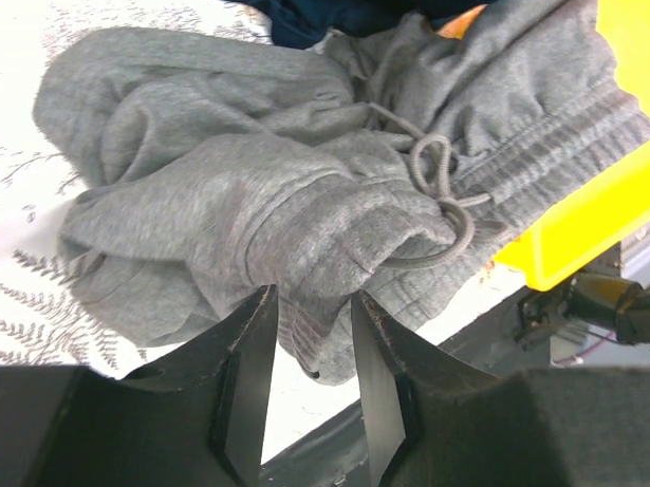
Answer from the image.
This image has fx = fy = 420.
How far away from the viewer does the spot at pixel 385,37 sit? 26.1 cm.
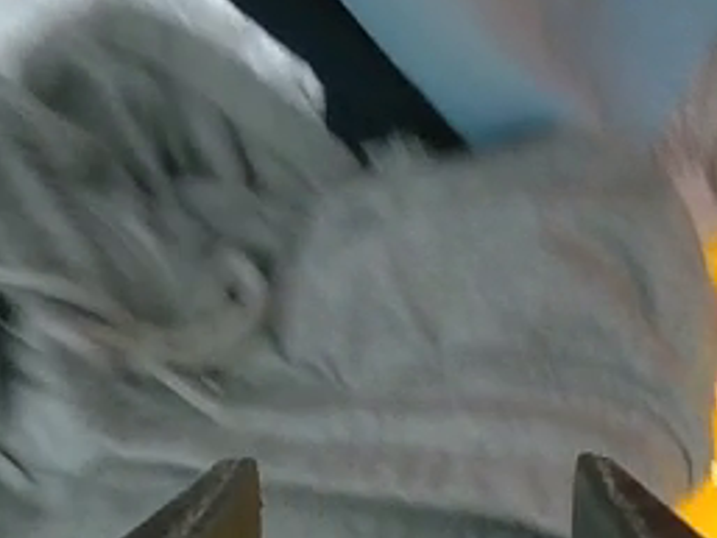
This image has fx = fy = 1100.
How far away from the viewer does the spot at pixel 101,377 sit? 30.8 cm.
